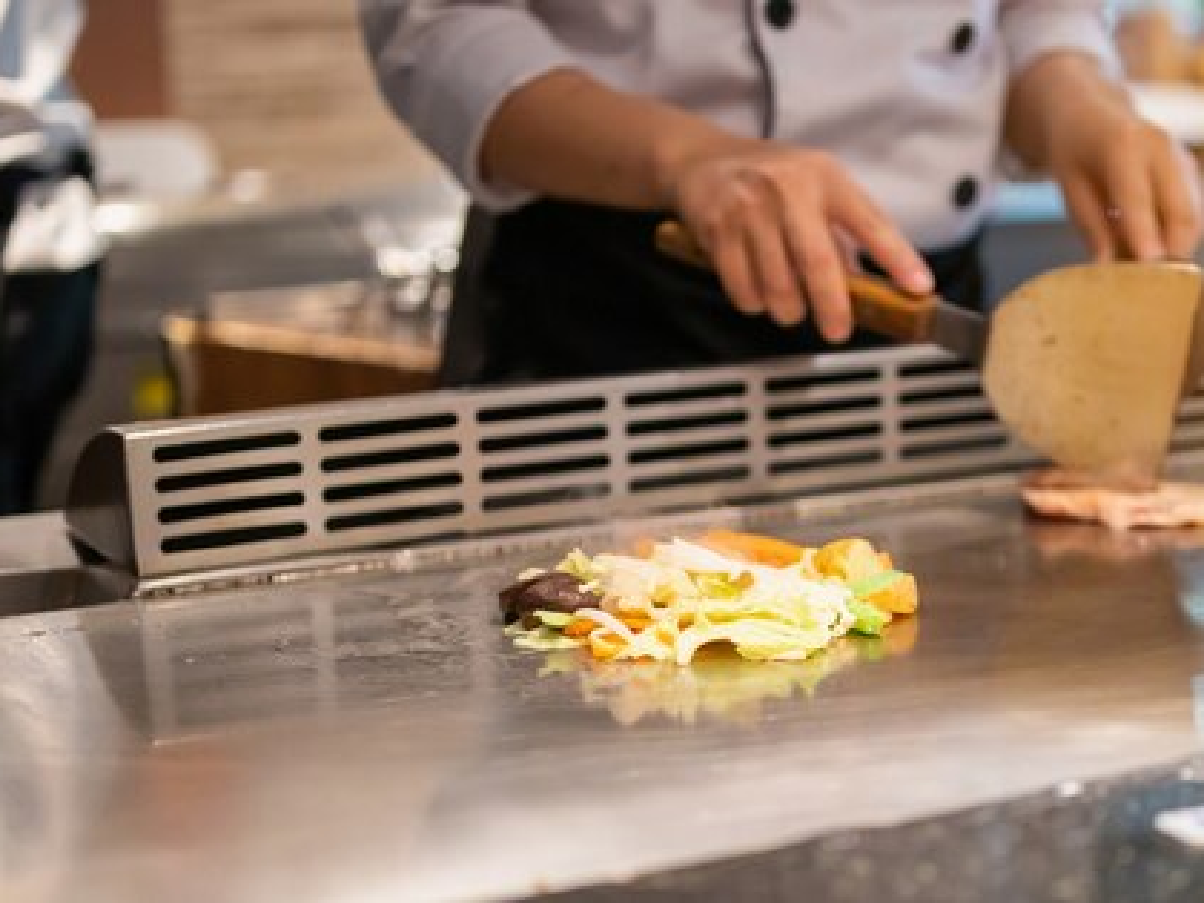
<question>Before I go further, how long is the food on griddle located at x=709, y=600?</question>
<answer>0.22 meters</answer>
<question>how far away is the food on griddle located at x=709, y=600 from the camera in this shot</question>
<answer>1.97 meters</answer>
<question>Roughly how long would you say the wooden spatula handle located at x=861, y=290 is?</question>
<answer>0.17 meters</answer>
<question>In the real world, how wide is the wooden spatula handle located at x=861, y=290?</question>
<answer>0.03 meters</answer>
